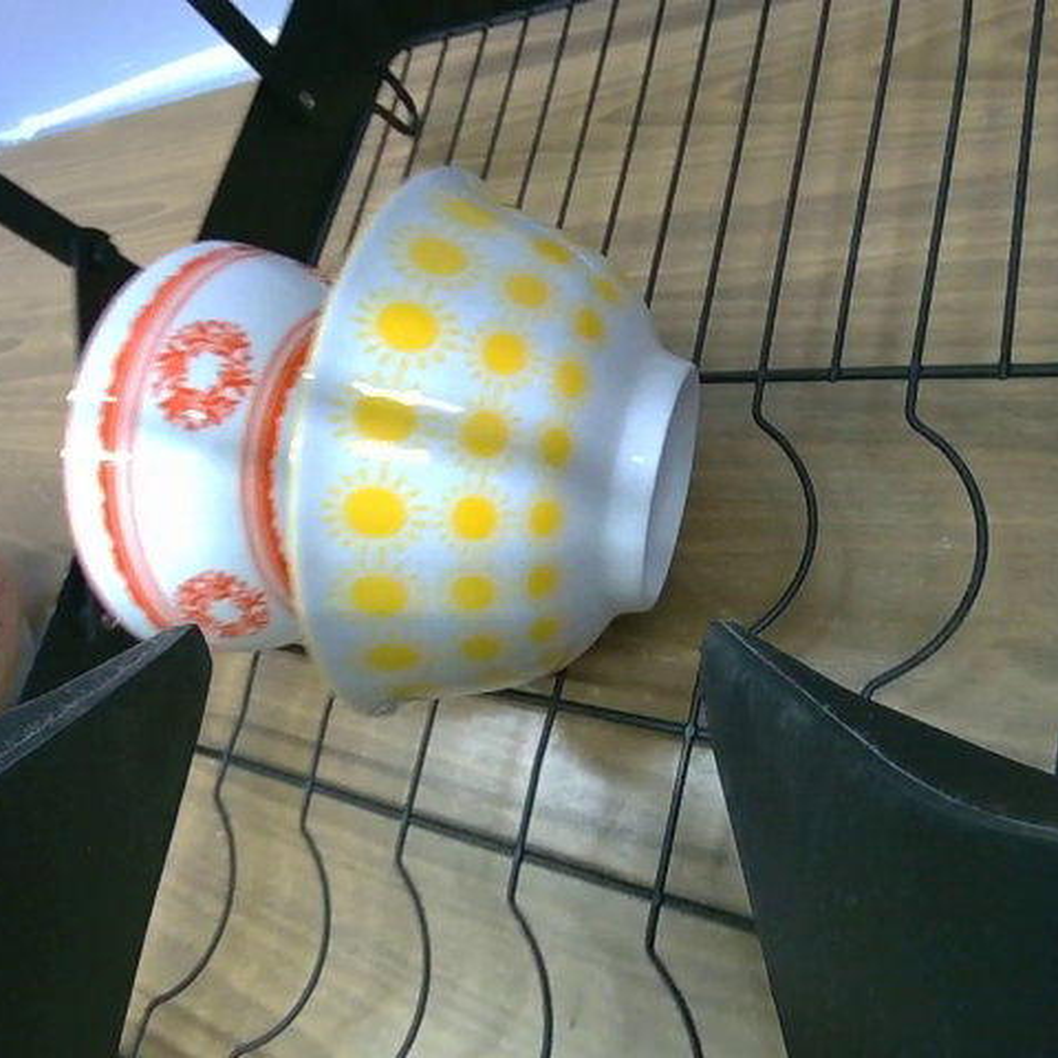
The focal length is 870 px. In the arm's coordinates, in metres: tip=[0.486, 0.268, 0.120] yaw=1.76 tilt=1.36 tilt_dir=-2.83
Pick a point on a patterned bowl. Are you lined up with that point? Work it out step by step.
Patterned bowl: pixel (501, 417)
Where the gripper would land if lowered vertically: (514, 681)
Offset right in the image ≈ 0.017 m
Offset up in the image ≈ 0.035 m
Image right, in the arm's axes = (cos(yaw), sin(yaw)) = (cos(1.76), sin(1.76)) = (-0.188, 0.982)
Image up, in the arm's axes = (-sin(yaw), cos(yaw)) = (-0.982, -0.188)
Move = offset right × image right + offset up × image up = 0.017 × (-0.188, 0.982) + 0.035 × (-0.982, -0.188) = (-0.038, 0.010) m
New position = tip + move = (0.486, 0.268) + (-0.038, 0.010) = (0.448, 0.278) m
Distance to move = √((-0.038)² + 0.010²) = 0.039 m
Lined up (within 0.02 m)? 0.039 ≥ 0.02, so no
